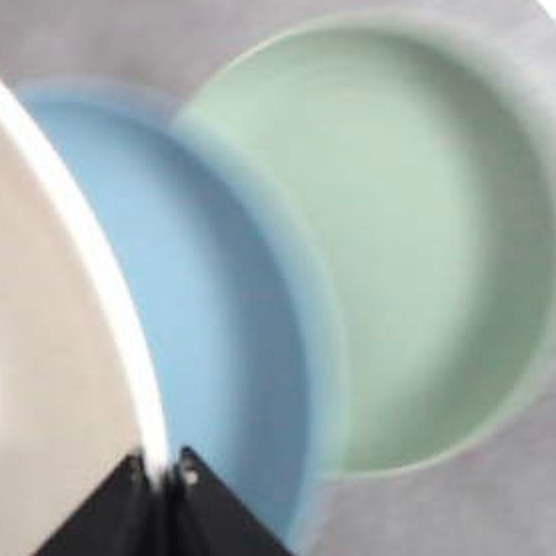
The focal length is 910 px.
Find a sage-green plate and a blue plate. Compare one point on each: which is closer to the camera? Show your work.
Sage-green plate: pixel (411, 163), depth ≈ 40.4 cm
Blue plate: pixel (229, 293), depth ≈ 29.4 cm
Depths: 29.4 < 40.4
Answer: blue plate
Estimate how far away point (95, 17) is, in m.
0.561
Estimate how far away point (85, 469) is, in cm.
14.8
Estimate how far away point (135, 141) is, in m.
0.301
